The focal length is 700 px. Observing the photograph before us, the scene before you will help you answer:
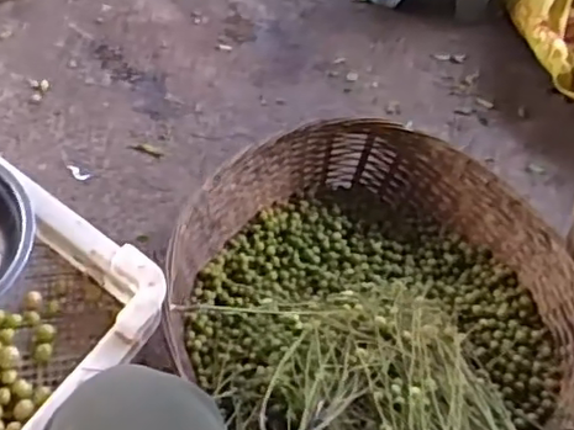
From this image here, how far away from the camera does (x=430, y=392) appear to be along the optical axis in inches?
26.84

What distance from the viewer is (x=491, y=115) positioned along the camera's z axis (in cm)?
107.8

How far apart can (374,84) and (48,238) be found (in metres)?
0.637

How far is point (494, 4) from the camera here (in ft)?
3.823

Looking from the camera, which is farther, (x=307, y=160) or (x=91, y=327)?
(x=307, y=160)

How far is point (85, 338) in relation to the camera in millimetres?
608

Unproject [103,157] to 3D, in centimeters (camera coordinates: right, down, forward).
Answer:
(-26.5, -8.4, 99.9)

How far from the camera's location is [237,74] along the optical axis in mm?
1098

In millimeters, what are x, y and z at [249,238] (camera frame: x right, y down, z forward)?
(-47, 27, 889)

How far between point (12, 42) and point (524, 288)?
0.826m

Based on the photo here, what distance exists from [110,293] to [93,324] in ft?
0.096

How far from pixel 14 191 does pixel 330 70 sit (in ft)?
2.082

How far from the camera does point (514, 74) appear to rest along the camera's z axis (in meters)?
1.099

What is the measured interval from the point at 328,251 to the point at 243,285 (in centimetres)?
11.8

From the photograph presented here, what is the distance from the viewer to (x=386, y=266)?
0.880m

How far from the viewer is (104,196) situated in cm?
96.6

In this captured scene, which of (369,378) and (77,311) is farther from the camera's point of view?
(369,378)

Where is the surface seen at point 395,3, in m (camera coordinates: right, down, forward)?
(0.184, -0.360, 1.165)

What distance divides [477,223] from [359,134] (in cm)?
18.3

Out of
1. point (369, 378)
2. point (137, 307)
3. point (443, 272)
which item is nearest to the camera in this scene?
point (137, 307)

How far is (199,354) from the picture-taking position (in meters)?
0.809

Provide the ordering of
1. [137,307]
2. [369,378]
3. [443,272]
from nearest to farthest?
1. [137,307]
2. [369,378]
3. [443,272]

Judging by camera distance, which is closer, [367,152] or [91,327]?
[91,327]
